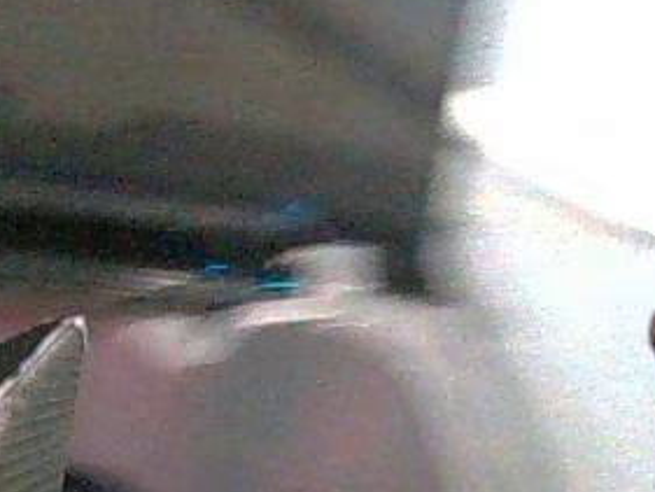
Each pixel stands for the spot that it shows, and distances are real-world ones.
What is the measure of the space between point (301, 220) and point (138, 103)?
0.216ft

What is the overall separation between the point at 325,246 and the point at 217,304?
0.041 metres

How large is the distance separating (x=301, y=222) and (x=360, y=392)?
6.2cm

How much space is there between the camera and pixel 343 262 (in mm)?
322

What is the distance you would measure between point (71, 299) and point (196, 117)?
0.238ft

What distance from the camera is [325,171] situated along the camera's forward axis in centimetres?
30.9

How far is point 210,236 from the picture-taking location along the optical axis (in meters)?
0.313

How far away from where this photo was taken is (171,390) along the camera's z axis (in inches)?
11.64

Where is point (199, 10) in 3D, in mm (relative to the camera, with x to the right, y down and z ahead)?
(-40, -72, 285)

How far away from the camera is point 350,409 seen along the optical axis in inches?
11.29

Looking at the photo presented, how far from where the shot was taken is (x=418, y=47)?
29.9cm

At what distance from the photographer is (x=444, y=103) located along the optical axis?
0.309 meters

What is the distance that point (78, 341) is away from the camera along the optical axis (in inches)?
4.26

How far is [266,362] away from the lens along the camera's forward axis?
294mm

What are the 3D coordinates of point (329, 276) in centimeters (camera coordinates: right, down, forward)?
(0.0, 1.0, 32.2)

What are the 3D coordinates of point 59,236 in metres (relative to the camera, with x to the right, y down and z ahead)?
(-0.089, -0.003, 0.307)

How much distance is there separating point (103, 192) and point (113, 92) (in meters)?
0.034
